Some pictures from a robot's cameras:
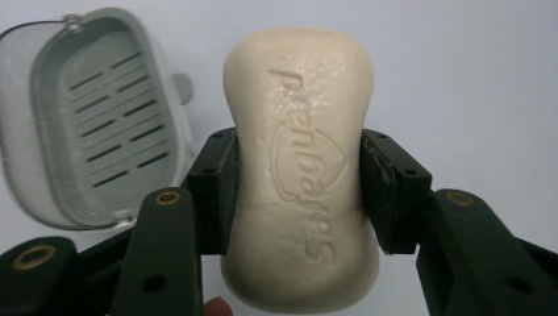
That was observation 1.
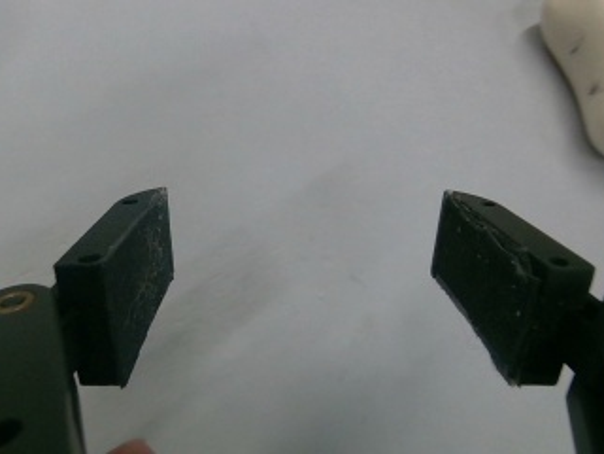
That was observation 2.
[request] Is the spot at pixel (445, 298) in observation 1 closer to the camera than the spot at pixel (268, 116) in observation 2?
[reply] Yes
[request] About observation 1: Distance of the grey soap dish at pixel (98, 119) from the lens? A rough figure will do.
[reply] Approx. 6 inches
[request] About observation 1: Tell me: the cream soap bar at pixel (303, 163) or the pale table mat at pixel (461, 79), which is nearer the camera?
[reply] The cream soap bar
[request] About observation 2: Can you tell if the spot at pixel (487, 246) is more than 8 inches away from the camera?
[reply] No
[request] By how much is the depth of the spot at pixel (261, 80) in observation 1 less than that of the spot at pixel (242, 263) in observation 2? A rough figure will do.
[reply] 2 inches
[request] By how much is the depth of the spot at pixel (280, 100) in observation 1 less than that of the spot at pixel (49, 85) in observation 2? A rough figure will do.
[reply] 2 inches
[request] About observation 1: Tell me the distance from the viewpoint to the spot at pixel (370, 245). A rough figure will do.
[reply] Approx. 4 inches
